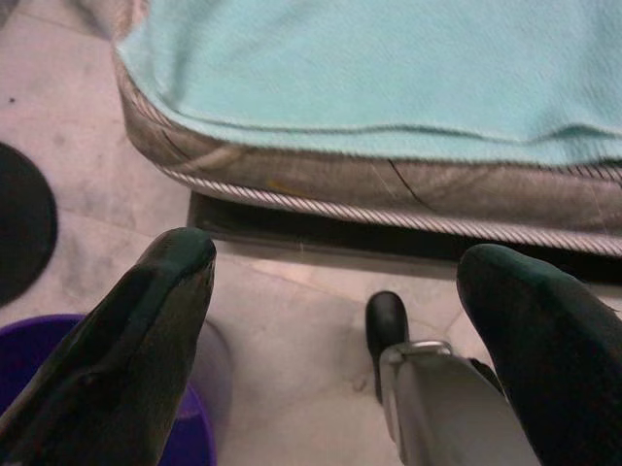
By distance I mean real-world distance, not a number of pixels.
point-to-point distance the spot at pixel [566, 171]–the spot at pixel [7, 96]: 83.4 cm.
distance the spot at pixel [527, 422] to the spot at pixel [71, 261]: 74.2 cm.
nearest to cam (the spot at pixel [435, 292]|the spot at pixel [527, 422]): The spot at pixel [527, 422].
